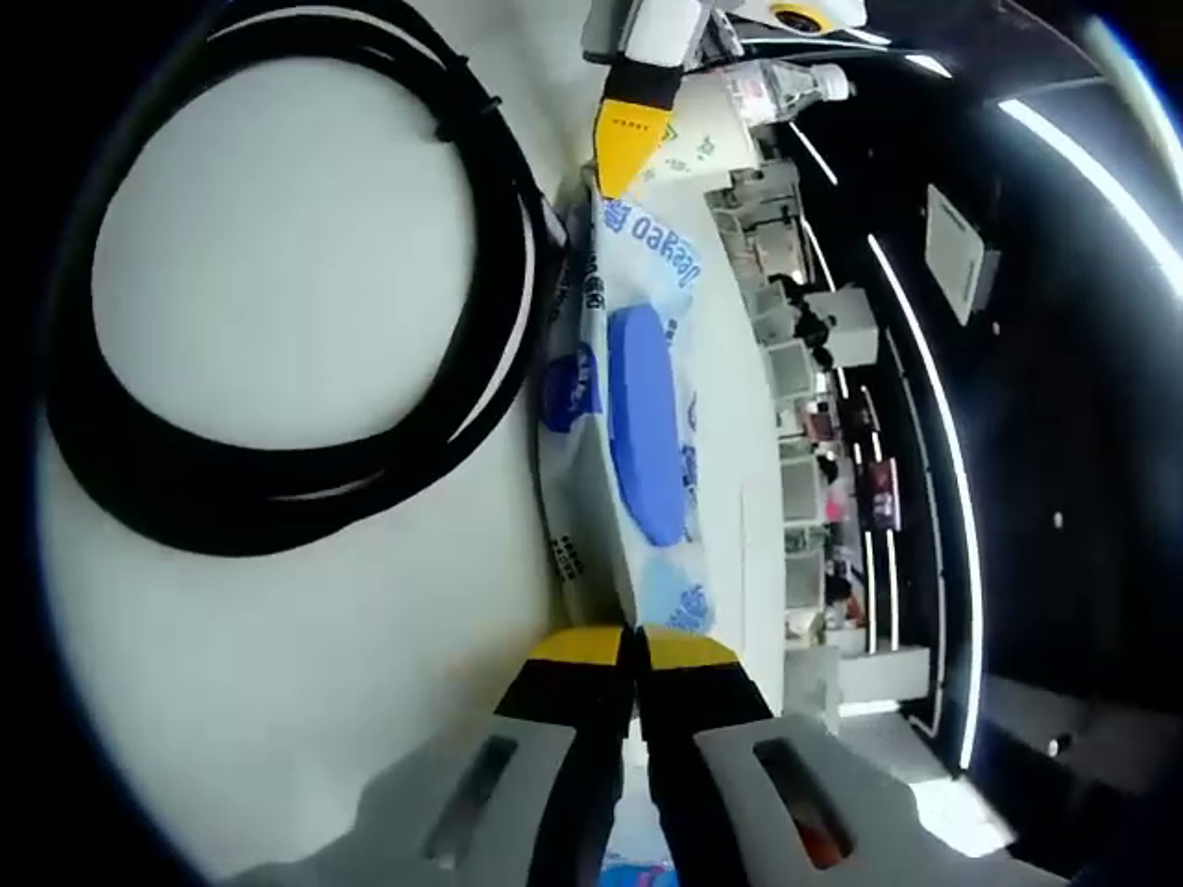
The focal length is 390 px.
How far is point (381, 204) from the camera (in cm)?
7.1
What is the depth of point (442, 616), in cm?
8.1
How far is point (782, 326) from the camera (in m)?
3.137
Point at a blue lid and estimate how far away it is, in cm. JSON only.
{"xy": [647, 457], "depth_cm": 15.2}
